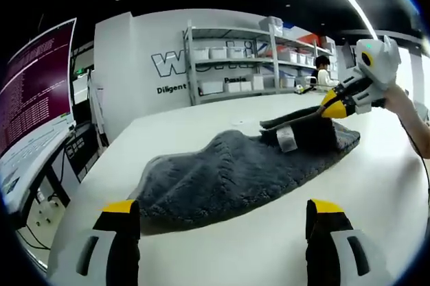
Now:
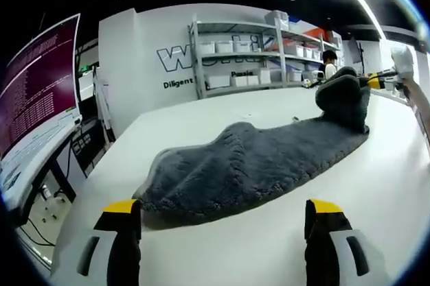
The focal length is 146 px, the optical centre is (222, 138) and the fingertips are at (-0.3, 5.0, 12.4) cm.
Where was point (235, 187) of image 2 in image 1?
[222, 195]
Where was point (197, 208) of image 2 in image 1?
[186, 215]
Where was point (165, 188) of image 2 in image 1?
[156, 195]
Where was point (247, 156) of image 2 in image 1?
[236, 164]
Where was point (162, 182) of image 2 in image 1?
[153, 189]
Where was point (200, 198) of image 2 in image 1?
[190, 205]
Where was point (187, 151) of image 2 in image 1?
[179, 158]
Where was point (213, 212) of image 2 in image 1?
[201, 218]
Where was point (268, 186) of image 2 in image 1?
[256, 194]
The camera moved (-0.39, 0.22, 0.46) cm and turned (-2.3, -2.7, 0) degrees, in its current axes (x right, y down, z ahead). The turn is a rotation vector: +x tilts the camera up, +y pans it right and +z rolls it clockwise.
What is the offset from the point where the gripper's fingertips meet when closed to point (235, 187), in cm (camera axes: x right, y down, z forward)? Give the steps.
Same point in image 1: (222, 195)
Lens distortion: small
With the camera's turn undone = (222, 195) rotated by (2.3, 2.7, 0) degrees = (229, 188)
Shift in x = 229 - 235 = -6 px, too small to triangulate
Depth: about 14.8 cm
Right of the camera: about 1.4 cm
Down from the camera: about 5.2 cm
From the fingertips = (right, down, depth) - fingertips = (1.4, 5.2, 14.8) - (-0.3, 5.0, 12.4) = (1.7, 0.2, 2.4) cm
Is that point where the fingertips would close? no
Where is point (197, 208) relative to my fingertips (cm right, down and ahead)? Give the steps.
Same point in image 1: (186, 215)
Lens distortion: too large to triangulate
Depth: about 13.3 cm
Right of the camera: about -2.5 cm
Down from the camera: about 7.0 cm
From the fingertips = (right, down, depth) - fingertips = (-2.5, 7.0, 13.3) - (-0.3, 5.0, 12.4) = (-2.2, 2.0, 0.9) cm
Is that point where the fingertips would close? no
